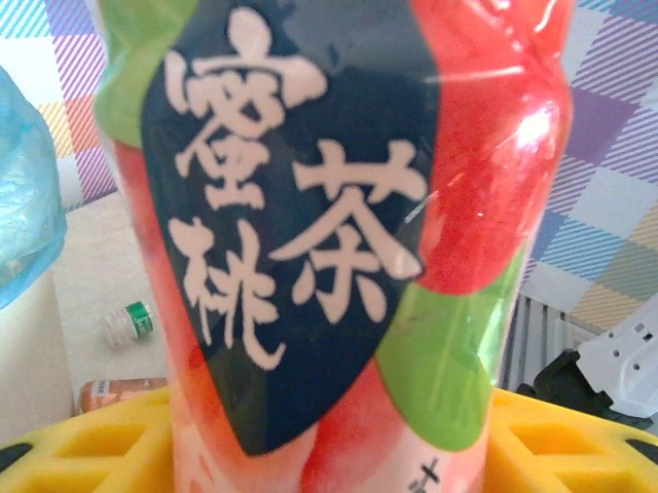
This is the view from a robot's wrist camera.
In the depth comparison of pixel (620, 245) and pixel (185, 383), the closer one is pixel (185, 383).
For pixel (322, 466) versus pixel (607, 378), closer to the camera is pixel (322, 466).
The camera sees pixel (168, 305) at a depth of 5.9 cm.
